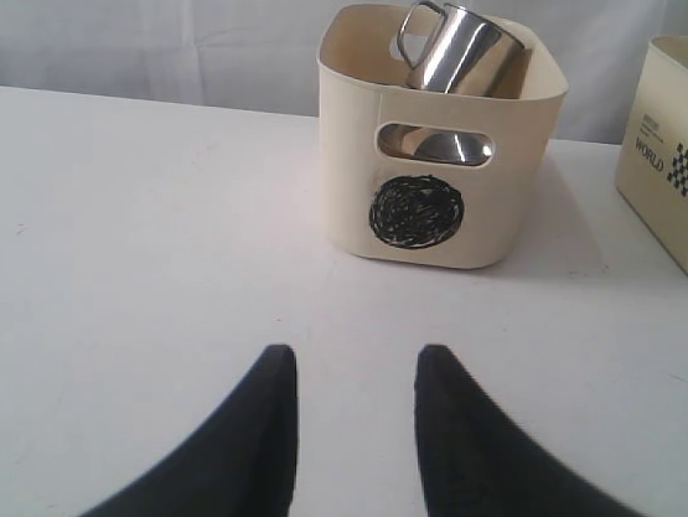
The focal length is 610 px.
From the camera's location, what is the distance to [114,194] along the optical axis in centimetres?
53.1

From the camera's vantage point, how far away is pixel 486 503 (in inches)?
2.73

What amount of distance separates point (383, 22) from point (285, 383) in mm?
537

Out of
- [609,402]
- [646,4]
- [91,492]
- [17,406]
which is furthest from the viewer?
[646,4]

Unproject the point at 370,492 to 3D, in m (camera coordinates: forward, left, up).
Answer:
(0.310, -0.013, -0.115)

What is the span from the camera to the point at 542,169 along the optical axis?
643 mm

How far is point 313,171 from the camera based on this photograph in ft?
1.952

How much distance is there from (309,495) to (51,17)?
0.664 m

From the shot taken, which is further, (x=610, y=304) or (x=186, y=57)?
(x=186, y=57)

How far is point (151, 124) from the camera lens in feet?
2.155

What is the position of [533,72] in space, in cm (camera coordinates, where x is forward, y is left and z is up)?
(50.5, -15.9, 15.6)

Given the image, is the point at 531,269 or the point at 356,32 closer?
the point at 531,269

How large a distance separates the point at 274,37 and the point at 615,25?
395 millimetres

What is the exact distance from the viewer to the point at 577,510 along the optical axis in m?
0.068

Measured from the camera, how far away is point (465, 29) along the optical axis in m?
0.509

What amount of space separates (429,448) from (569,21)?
705mm

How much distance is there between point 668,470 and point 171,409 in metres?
0.270

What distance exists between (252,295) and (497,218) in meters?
0.185

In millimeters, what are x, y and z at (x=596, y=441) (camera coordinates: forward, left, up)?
(348, -141, -102)

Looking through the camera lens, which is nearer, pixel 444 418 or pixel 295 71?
pixel 444 418

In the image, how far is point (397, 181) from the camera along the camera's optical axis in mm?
421

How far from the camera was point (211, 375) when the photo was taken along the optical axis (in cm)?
36.5

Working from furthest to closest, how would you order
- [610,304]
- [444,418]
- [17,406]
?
[610,304], [17,406], [444,418]
